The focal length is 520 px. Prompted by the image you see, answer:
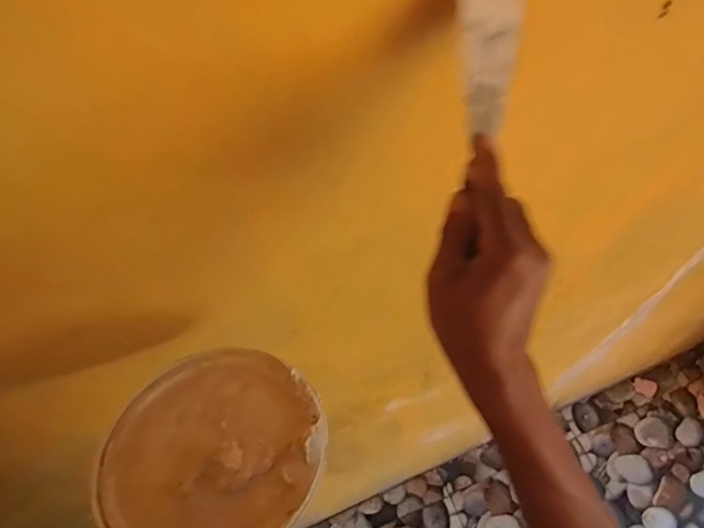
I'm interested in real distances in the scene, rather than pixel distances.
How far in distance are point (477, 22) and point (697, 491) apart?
1.55 metres

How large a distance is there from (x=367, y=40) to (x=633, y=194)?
1.502 feet

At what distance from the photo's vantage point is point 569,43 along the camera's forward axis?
1.268 feet

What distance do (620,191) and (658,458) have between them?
1.13m

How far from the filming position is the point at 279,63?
318 mm

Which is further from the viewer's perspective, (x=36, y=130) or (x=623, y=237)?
(x=623, y=237)

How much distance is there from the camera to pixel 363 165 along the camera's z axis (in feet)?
1.35

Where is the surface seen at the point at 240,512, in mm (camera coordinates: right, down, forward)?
(-81, 183, 381)

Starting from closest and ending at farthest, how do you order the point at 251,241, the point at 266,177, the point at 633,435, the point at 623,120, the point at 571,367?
the point at 266,177
the point at 251,241
the point at 623,120
the point at 571,367
the point at 633,435

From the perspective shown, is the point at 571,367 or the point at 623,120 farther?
the point at 571,367

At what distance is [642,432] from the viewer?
1.42 m

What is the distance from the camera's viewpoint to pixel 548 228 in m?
0.59

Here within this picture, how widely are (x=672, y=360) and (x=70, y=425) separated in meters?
1.61

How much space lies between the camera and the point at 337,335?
2.003ft

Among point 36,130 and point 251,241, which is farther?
point 251,241

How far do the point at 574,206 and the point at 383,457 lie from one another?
758 mm

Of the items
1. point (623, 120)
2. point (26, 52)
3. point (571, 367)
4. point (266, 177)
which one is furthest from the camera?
point (571, 367)

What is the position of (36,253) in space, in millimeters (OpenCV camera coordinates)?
(-206, -6, 359)

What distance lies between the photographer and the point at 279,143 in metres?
0.36

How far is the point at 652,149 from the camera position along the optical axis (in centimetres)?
56.3

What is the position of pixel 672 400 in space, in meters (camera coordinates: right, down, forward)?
(0.967, 0.412, 1.467)

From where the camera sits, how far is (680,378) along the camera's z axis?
1503 millimetres

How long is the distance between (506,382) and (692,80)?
1.299 ft
